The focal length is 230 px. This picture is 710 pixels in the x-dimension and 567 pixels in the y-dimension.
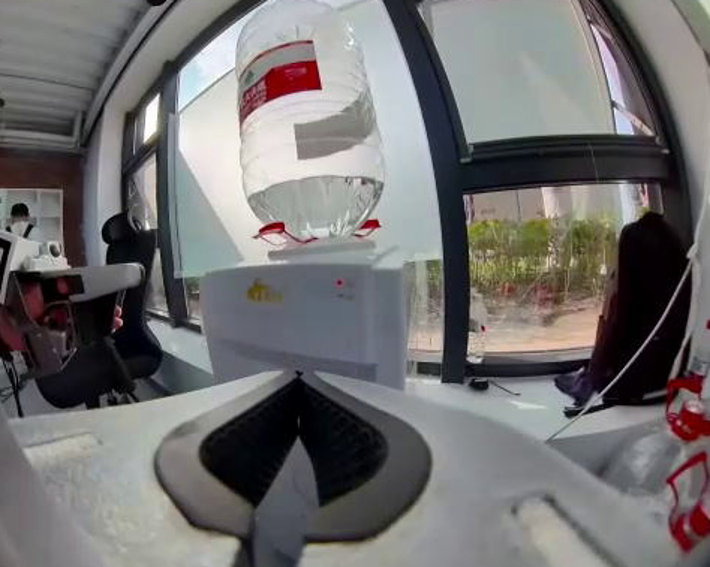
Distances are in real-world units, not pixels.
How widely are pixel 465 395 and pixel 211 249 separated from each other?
139.7cm

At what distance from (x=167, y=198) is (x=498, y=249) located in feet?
6.217

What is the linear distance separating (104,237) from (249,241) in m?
0.846

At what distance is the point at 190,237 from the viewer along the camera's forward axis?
1207mm

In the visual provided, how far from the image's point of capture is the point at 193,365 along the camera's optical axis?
0.839 m

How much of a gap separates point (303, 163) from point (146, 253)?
3.227 feet

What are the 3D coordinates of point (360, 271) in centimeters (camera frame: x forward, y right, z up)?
(20.9, 0.5, 1.1)

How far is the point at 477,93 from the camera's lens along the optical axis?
0.578 m

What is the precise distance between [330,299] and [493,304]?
0.702 meters

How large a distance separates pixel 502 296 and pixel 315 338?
2.364ft

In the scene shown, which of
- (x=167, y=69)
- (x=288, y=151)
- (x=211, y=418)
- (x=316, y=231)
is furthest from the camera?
(x=167, y=69)

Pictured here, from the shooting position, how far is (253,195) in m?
0.288

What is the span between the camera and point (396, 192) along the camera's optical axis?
0.758m

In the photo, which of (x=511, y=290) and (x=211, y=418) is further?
(x=511, y=290)

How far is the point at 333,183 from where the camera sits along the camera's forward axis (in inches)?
10.75

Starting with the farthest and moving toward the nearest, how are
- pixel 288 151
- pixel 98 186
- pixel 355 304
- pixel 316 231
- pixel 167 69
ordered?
pixel 98 186
pixel 167 69
pixel 316 231
pixel 288 151
pixel 355 304

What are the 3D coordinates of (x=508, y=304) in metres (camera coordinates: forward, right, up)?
(0.728, 0.519, -0.077)

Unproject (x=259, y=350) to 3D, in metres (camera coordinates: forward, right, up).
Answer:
(0.265, -0.117, -0.088)

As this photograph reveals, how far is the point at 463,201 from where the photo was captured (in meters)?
0.651

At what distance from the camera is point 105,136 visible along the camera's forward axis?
109.2cm

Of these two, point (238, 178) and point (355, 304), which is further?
point (238, 178)

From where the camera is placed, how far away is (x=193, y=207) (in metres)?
1.152

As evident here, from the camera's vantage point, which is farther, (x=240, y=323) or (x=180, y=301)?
(x=180, y=301)
